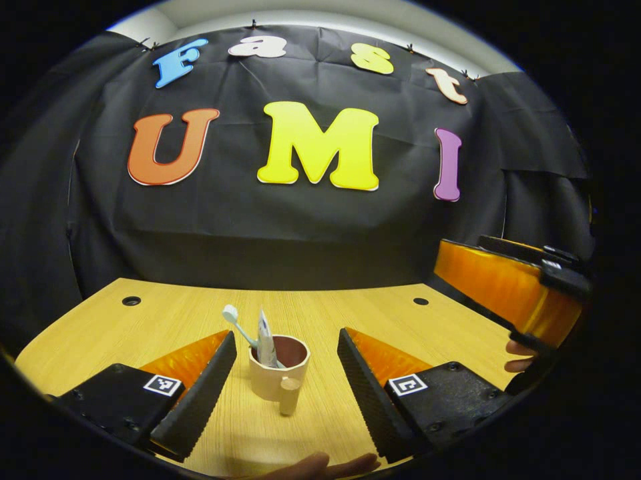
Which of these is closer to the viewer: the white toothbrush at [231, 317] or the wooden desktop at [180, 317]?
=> The white toothbrush
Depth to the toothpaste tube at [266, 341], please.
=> Around 17.1 centimeters
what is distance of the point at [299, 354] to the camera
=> Around 23.6 centimeters
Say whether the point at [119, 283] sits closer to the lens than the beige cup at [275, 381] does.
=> No
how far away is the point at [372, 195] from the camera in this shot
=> Around 59.4 centimeters
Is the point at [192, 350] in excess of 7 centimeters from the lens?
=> Yes
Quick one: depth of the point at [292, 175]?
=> Around 53.1 centimeters
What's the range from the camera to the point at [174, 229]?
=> Around 47.6 centimeters
